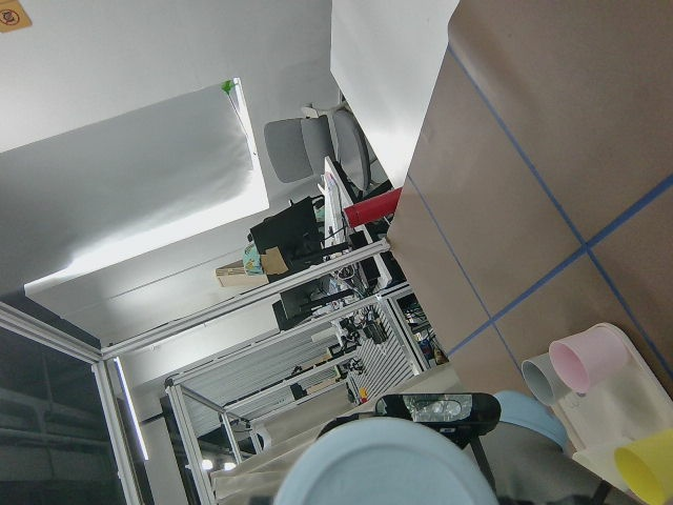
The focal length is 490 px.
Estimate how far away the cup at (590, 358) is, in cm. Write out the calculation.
Physical span ≈ 9.6 cm
Endpoints: (556, 372), (624, 346)
Apparent span = √((624 - 556)² + (372 - 346)²) = 73 px
Distance from the camera = focal length · physical span / apparent span = 490 · 9.6 / 73 = 64.4 cm
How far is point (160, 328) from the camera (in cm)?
141.0
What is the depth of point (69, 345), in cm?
119.8
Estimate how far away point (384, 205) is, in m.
1.428
